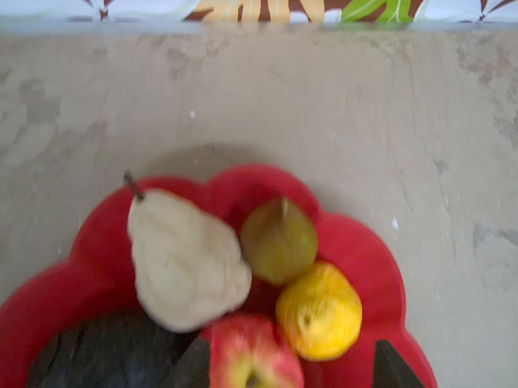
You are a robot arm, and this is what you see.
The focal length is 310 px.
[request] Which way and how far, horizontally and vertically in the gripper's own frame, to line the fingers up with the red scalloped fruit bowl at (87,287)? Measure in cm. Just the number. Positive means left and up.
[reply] [12.4, -5.3]
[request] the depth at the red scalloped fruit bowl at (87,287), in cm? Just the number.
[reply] 19.3
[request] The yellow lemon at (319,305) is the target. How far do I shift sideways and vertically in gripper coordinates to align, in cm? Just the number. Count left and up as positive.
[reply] [-1.9, -6.3]
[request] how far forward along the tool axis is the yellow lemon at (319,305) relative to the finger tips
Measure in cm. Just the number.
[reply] 8.0
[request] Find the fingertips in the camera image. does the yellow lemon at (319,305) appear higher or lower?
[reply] higher
